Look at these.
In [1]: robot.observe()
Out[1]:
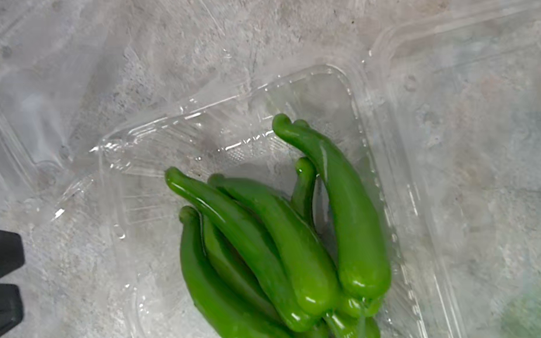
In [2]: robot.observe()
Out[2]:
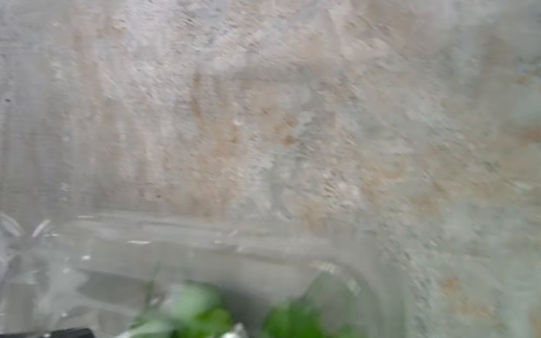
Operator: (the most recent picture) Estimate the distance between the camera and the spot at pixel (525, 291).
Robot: 14 centimeters.
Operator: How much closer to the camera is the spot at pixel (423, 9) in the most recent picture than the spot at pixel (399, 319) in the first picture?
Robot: 6 centimeters.
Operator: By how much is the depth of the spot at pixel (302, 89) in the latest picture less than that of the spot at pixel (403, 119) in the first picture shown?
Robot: 5 centimeters.
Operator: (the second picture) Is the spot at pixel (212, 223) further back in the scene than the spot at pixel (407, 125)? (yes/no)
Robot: Yes.
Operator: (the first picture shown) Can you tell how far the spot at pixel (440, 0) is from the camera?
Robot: 21 centimeters.
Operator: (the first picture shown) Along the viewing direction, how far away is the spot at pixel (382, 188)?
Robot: 22 centimeters.
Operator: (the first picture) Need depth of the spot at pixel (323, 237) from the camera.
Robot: 23 centimeters.
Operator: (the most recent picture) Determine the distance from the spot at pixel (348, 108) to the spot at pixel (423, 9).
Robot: 5 centimeters.
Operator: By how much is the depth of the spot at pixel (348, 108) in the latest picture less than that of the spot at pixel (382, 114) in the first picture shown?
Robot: 6 centimeters.
